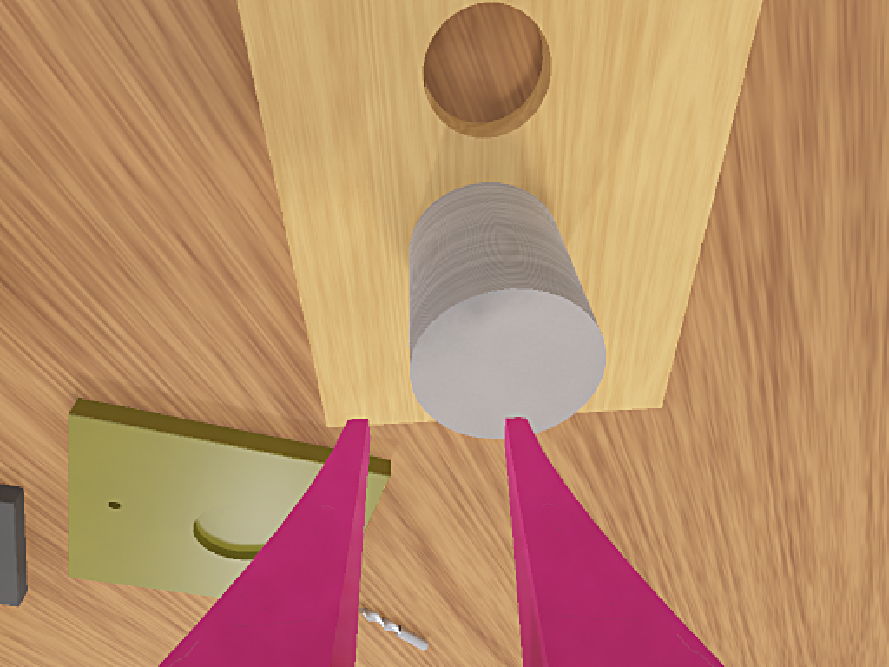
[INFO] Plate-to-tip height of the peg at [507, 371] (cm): 6.4
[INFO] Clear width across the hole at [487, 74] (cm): 3.8
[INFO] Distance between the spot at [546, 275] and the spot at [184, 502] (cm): 22.8
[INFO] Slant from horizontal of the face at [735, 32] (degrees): 0
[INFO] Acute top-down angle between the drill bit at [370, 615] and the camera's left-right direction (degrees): 51
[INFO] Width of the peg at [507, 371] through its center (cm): 5.4
